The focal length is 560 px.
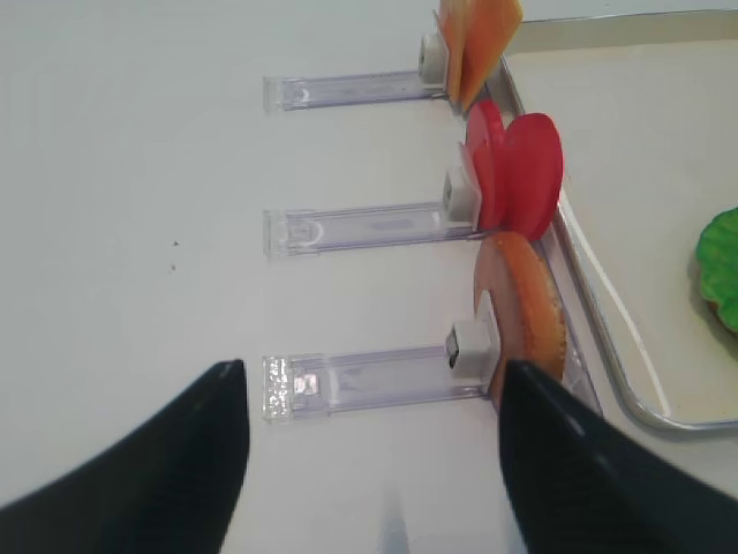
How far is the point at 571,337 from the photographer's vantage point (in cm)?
34.7

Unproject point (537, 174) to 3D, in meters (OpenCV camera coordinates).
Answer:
(0.099, -0.045, 0.335)

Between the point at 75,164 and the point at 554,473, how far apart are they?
44.9cm

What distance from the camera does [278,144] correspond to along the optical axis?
0.453 m

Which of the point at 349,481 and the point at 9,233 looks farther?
the point at 9,233

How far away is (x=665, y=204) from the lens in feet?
1.328

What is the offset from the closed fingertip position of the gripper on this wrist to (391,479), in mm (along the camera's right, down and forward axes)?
(10, 92, 178)

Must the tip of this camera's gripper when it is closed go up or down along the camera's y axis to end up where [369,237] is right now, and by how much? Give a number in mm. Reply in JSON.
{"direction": "up", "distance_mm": 38}

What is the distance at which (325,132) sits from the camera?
0.460 m

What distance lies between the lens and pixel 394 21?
0.547 meters

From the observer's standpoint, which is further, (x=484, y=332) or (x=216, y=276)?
(x=216, y=276)

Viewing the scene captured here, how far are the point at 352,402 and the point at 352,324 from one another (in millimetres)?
50

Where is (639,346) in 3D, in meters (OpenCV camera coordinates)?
(0.162, 0.057, 0.342)

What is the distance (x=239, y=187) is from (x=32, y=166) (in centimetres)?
16.5

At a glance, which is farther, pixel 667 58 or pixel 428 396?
pixel 667 58

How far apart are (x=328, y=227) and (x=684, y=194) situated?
25.7 centimetres

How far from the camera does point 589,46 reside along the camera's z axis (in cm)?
51.1

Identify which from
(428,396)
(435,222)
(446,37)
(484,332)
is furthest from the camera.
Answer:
(446,37)

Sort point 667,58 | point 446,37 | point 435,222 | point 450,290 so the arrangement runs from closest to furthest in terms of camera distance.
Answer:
point 450,290
point 435,222
point 446,37
point 667,58

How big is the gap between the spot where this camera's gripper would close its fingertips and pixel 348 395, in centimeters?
21.3

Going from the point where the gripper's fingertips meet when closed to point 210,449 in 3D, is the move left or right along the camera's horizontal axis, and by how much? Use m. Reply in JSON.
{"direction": "left", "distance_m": 0.028}

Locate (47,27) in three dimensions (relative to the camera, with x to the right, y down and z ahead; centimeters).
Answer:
(-31.5, -21.9, 55.7)

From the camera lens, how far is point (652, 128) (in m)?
0.448

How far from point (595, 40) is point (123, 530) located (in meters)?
0.546

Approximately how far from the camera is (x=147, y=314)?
1.185 ft

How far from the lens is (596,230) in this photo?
0.394 metres
